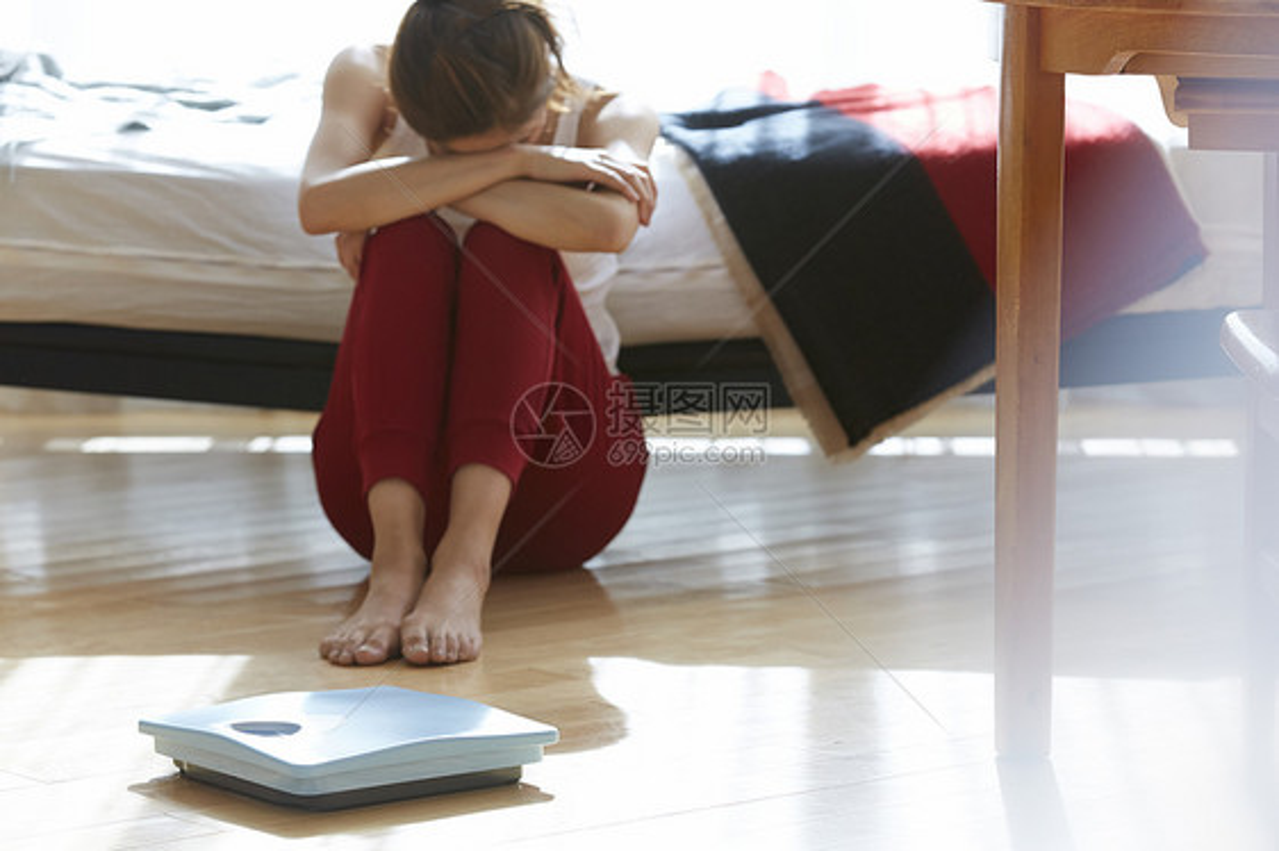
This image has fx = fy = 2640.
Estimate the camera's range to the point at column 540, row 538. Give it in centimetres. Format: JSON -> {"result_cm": 331.2}
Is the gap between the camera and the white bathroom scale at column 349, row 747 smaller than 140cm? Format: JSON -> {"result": false}
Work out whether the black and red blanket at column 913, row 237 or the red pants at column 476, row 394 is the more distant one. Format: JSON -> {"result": "black and red blanket"}
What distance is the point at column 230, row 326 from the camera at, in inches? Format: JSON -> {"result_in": 142.2}
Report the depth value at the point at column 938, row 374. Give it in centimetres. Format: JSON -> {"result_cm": 354.4}
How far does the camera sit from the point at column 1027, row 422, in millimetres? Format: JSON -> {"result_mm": 2497}
